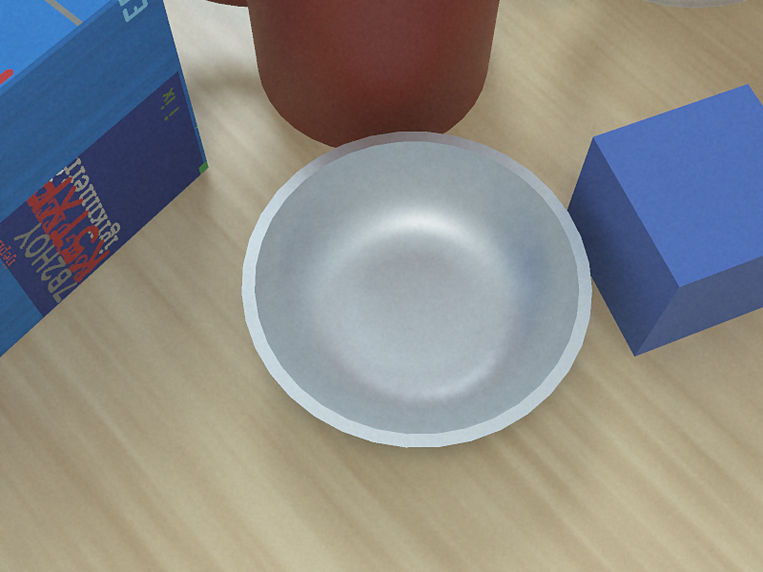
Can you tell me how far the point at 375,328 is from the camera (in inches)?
9.90

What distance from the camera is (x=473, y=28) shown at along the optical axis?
0.25m

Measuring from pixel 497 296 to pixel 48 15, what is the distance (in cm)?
12.3

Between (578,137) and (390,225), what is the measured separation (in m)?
0.06

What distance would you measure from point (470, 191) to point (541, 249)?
2.4 centimetres

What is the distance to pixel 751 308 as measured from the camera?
0.839 feet

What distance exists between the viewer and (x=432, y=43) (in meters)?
0.24

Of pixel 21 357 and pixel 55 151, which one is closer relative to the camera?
pixel 55 151

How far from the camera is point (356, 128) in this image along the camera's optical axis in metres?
0.27

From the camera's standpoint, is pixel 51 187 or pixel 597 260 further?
pixel 597 260

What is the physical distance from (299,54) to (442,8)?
3.9 centimetres

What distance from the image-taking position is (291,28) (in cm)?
24.1

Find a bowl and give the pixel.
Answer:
(417, 289)

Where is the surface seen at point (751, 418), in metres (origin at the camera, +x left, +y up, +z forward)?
(-0.090, -0.032, 0.247)

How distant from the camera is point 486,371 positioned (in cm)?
24.6

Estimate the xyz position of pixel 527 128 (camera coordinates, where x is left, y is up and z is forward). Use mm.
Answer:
(-41, 44, 282)

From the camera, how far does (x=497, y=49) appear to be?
29.4cm
